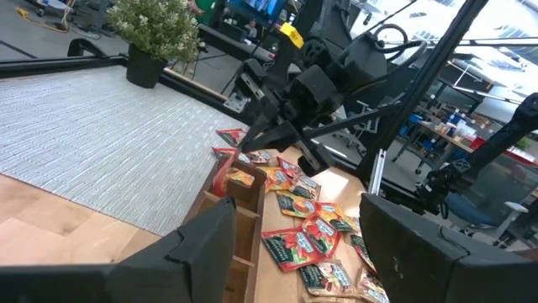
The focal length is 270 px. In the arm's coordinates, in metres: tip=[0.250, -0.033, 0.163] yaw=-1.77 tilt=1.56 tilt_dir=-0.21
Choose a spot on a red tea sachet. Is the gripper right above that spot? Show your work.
Red tea sachet: at (287, 242)
Going straight down, the gripper lands: below the image
Gap right in the image ≈ 0.095 m
Gap up in the image ≈ 0.206 m
Image right, in the arm's axes = (cos(yaw), sin(yaw)) = (cos(-1.77), sin(-1.77)) = (-0.198, -0.980)
Image up, in the arm's axes = (-sin(yaw), cos(yaw)) = (0.980, -0.198)
Move = gap right × image right + gap up × image up = 0.095 × (-0.198, -0.980) + 0.206 × (0.980, -0.198) = (0.183, -0.134) m
Goal = tip + move = (0.250, -0.033) + (0.183, -0.134) = (0.433, -0.167) m
Length of the move = √(0.183² + (-0.134)²) = 0.227 m
Lined up (within 0.02 m)? 0.227 ≥ 0.02, so no
